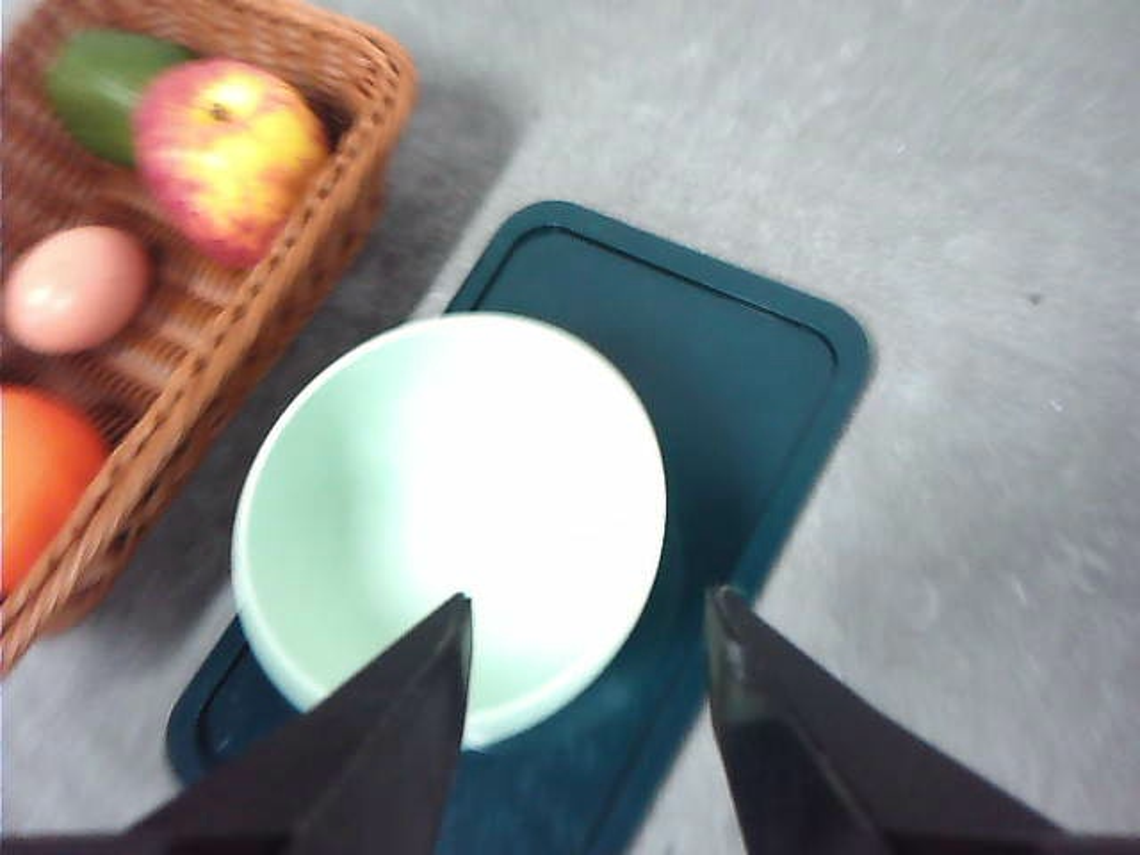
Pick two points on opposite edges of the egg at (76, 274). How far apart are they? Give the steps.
Real span ≈ 5.0 cm
Edge pixels: (76, 228), (76, 353)
Span in the image = 353 − 228 = 125 px
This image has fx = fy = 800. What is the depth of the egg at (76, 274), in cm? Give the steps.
Depth = focal length × real span / span in the image = 800 × 5.0 / 125 = 32.0 cm
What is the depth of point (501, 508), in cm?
29.0
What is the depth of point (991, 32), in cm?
35.1
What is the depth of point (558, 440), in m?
0.278
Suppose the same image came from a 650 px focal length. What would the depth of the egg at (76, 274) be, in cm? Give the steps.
Depth = focal length × real span / span in the image = 650 × 5.0 / 125 = 26.0 cm
